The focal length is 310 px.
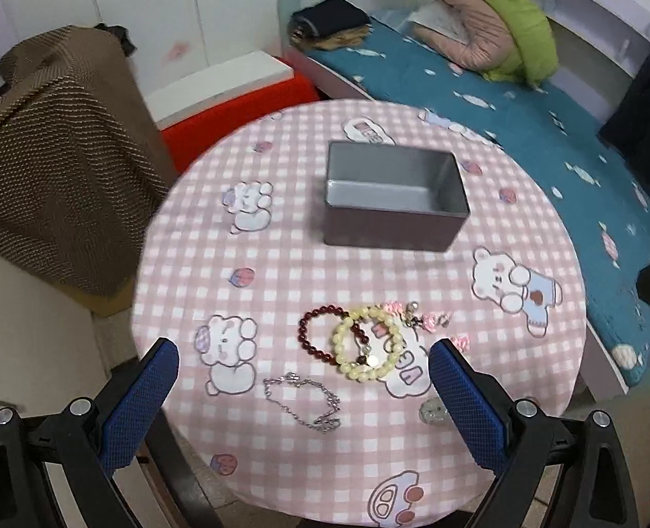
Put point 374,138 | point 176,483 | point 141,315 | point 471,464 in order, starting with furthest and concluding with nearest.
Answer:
point 176,483 → point 374,138 → point 141,315 → point 471,464

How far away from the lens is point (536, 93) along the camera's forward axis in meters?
1.089

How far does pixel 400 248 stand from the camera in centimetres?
33.2

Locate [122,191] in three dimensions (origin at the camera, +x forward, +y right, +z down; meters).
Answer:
(0.590, -0.459, -0.162)

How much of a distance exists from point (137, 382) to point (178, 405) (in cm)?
21.4

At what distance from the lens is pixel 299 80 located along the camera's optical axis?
113.6cm

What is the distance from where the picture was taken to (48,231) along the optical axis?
0.553 metres

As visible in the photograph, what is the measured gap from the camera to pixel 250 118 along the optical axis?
3.688 ft

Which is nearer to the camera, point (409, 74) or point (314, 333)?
point (314, 333)

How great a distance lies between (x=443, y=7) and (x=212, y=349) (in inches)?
64.37

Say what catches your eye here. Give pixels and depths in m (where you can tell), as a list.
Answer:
- silver chain (303, 400)
- grey open box (392, 193): 0.374 m
- small greenish stone charm (434, 409): 0.253 m
- brown cloth-covered box (43, 169): 0.435 m
- dark red bead bracelet (310, 333)
- pale yellow bead bracelet (366, 344)

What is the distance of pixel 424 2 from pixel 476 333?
2047 millimetres

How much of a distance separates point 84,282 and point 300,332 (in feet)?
2.663

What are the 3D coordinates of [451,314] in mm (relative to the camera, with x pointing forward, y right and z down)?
(300, 130, 52)

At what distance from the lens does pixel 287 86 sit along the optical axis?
3.637 ft

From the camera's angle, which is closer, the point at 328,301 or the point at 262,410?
the point at 262,410

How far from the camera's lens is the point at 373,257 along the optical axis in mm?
332

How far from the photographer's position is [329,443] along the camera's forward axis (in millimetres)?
242
